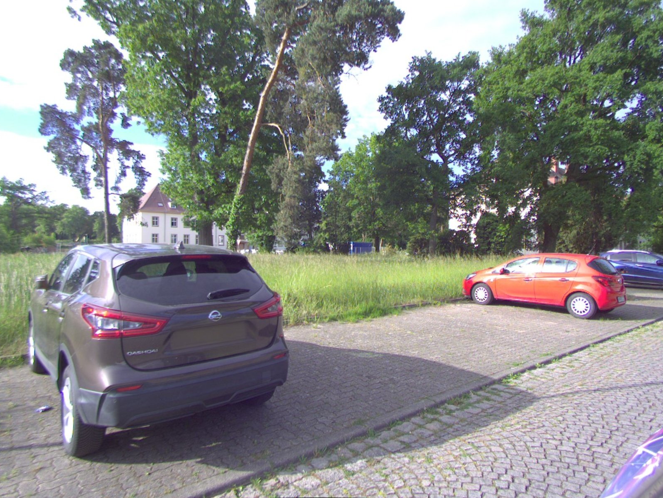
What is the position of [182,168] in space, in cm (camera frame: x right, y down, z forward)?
(-1092, -567, 2988)

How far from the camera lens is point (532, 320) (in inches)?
363

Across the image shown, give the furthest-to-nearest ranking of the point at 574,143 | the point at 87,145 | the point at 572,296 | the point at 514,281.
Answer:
the point at 87,145 → the point at 574,143 → the point at 514,281 → the point at 572,296

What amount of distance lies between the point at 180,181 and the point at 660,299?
27.2 metres

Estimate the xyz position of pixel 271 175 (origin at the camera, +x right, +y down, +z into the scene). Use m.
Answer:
(-4.01, -4.71, 27.31)

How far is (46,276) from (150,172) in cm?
4139

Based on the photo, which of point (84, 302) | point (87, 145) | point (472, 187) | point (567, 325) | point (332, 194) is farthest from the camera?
point (332, 194)

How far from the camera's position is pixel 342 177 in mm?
56788

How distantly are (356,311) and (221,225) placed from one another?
26.7 m

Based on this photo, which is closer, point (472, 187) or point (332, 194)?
point (472, 187)

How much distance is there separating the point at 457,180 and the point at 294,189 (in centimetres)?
1463

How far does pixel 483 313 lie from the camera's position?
9.93 m

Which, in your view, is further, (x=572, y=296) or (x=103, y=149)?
(x=103, y=149)

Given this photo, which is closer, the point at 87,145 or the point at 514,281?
the point at 514,281

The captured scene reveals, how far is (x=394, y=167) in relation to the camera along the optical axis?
34069 millimetres

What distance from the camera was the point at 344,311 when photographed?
9278 mm

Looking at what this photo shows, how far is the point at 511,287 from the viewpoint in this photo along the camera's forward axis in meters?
11.1

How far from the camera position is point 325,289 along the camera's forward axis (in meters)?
9.84

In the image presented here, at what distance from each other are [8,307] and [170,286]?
3.72 m

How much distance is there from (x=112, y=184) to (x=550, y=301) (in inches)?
1685

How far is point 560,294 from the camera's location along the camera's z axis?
402 inches

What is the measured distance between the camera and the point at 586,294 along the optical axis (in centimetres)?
978

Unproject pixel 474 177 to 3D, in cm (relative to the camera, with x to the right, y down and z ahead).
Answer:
(1137, -549, 3304)
